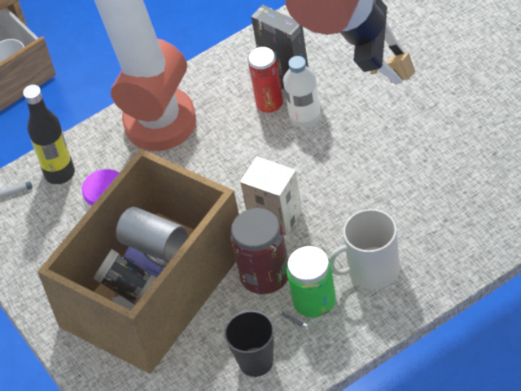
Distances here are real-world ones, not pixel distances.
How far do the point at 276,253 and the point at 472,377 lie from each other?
1107 mm

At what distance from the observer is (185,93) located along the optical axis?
10.576 ft

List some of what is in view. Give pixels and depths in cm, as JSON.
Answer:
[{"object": "can", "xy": [265, 80], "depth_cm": 313.1}, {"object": "box", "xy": [273, 191], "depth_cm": 294.1}]

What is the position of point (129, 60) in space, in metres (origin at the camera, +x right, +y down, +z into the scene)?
(-0.234, -0.242, 3.031)

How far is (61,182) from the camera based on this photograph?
124.42 inches

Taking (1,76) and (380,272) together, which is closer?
(380,272)

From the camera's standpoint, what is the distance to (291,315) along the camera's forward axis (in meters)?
2.909

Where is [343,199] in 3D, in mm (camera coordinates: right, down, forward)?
(150, 7, 3064)

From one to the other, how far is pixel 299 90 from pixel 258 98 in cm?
11.4

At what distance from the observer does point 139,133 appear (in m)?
3.171

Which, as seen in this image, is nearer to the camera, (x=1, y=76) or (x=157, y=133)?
(x=157, y=133)

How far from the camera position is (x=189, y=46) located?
4571 millimetres

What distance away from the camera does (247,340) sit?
2868mm

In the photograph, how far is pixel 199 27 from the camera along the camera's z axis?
4609mm

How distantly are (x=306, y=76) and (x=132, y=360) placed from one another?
2.029ft

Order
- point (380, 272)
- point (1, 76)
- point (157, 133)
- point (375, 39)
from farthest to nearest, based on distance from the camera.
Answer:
point (1, 76) > point (157, 133) > point (380, 272) > point (375, 39)

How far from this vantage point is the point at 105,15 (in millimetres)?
2954

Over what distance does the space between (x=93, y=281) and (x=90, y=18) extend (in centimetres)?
182.2
